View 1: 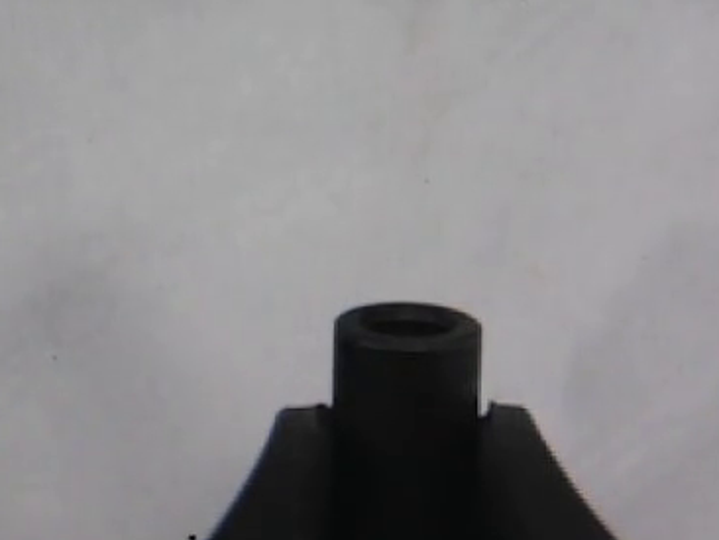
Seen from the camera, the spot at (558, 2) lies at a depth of 12.1 inches.
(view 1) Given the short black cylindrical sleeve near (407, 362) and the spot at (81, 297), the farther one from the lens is the spot at (81, 297).
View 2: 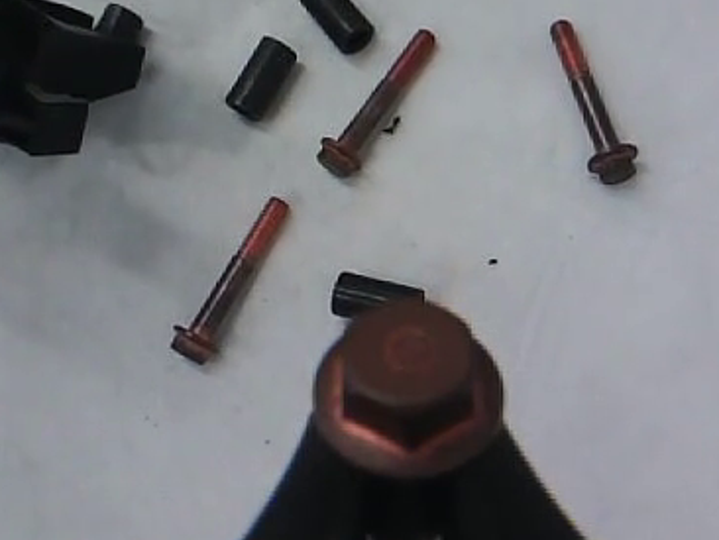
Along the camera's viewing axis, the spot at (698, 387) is 14.6 inches out.
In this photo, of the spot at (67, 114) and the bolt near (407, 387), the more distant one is the spot at (67, 114).
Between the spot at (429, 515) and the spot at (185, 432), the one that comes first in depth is the spot at (429, 515).
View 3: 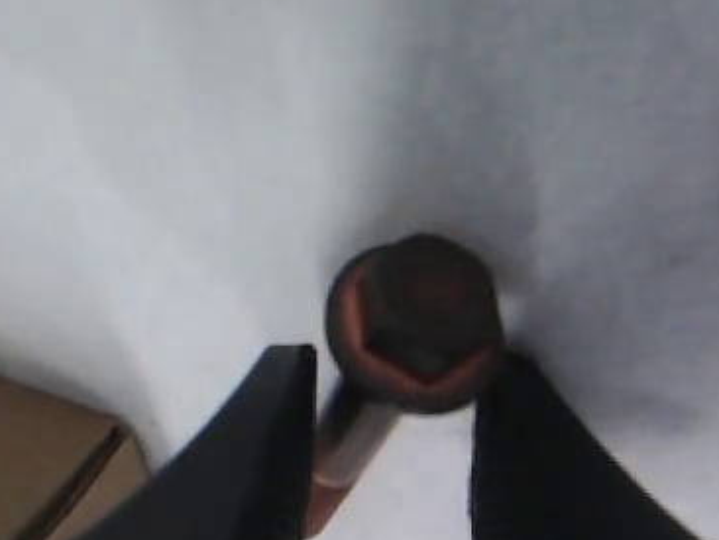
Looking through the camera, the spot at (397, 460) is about 5.8 inches away.
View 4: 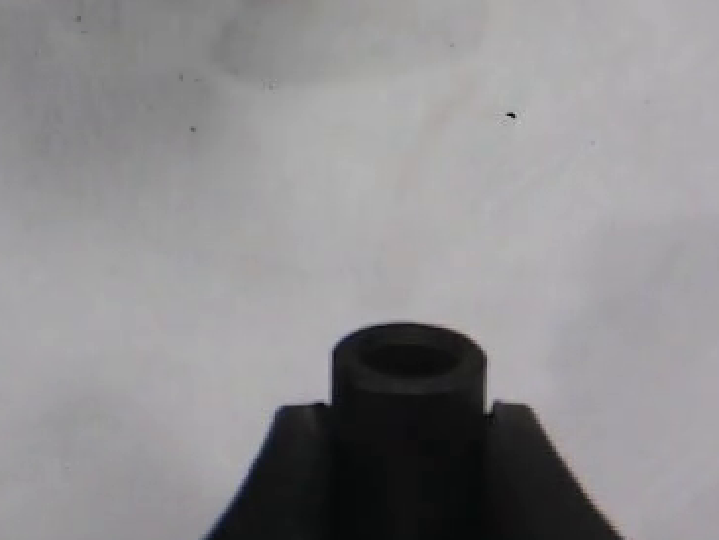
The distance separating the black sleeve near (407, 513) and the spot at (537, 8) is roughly 11.2 inches.
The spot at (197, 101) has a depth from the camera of 13.2 inches.
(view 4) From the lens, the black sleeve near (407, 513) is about 4.2 inches away.
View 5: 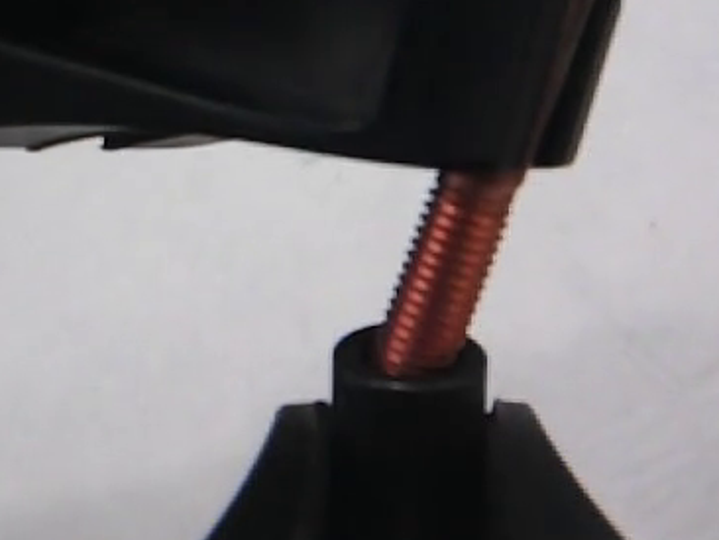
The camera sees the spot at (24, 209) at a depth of 22.5 inches.
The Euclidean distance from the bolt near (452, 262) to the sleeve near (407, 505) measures 1.0 inches.
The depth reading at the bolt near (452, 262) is 4.0 inches.
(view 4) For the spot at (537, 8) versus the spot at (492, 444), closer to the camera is the spot at (492, 444).
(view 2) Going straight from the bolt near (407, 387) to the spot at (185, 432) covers 13.2 inches.
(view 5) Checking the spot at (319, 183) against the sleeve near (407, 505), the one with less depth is the sleeve near (407, 505).
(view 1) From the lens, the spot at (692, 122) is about 12.3 inches away.
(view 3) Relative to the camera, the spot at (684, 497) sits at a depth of 4.7 inches.
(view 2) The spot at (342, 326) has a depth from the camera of 15.9 inches.
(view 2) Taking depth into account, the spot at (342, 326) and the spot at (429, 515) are 11.9 inches apart.
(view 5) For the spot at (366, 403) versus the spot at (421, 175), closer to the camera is the spot at (366, 403).
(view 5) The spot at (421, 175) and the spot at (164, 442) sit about 7.4 inches from each other.
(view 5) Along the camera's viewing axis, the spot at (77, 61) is 3.5 inches out.
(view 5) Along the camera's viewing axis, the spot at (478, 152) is 3.9 inches out.
